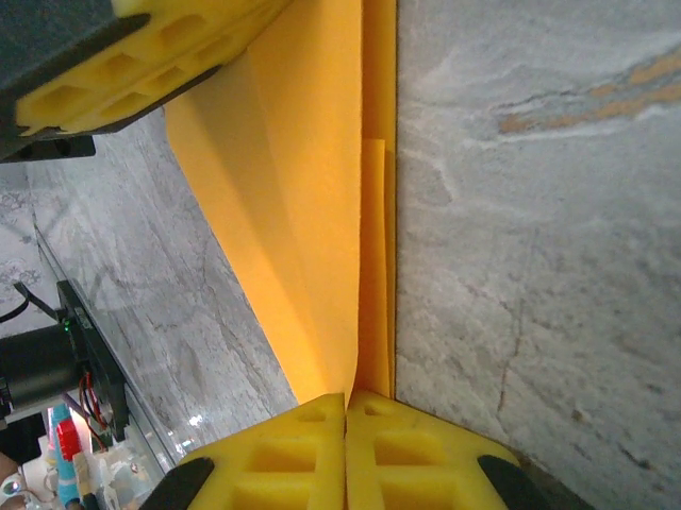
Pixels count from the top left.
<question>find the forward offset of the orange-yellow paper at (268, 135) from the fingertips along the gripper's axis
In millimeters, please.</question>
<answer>31 millimeters</answer>
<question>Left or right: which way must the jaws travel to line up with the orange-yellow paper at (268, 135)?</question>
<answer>left</answer>
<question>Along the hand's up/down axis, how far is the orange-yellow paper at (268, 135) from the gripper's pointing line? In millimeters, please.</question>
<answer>up: 56 millimeters</answer>
